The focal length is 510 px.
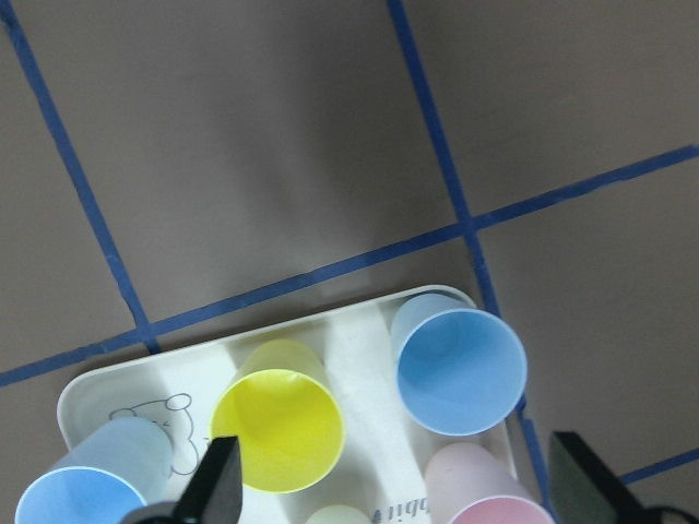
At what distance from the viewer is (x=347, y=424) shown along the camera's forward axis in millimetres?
354

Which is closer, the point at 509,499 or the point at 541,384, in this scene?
the point at 509,499

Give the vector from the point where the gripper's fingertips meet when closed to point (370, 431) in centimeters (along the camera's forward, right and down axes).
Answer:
(19.7, 0.0, 6.2)

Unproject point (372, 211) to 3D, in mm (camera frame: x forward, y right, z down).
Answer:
(337, 12, -33)

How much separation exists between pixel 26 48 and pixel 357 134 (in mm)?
205

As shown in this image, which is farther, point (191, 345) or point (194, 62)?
point (191, 345)

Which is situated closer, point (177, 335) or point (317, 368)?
point (317, 368)

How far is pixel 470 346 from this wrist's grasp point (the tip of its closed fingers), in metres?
0.172

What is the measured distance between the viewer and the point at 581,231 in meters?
0.354

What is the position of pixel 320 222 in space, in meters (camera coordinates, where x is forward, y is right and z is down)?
(0.335, -0.022, -0.026)

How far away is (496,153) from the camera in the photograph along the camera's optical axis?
338mm

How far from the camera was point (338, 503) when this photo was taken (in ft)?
1.199

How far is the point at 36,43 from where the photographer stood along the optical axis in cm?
30.0

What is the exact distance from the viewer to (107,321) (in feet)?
1.095

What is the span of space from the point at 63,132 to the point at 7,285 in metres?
0.106

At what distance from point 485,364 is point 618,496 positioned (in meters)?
0.197

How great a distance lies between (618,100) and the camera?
339 millimetres

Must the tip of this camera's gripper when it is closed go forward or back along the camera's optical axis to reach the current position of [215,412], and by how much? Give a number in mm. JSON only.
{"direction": "forward", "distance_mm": 122}

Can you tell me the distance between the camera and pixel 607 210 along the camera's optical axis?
0.353 meters

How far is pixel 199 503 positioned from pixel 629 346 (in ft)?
1.164

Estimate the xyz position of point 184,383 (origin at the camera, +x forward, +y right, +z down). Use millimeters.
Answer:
(340, -115, 83)

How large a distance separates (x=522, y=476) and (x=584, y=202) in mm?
209

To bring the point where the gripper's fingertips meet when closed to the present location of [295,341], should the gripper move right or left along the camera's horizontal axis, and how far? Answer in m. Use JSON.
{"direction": "left", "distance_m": 0.051}

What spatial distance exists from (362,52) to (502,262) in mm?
169

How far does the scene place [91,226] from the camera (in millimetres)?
321
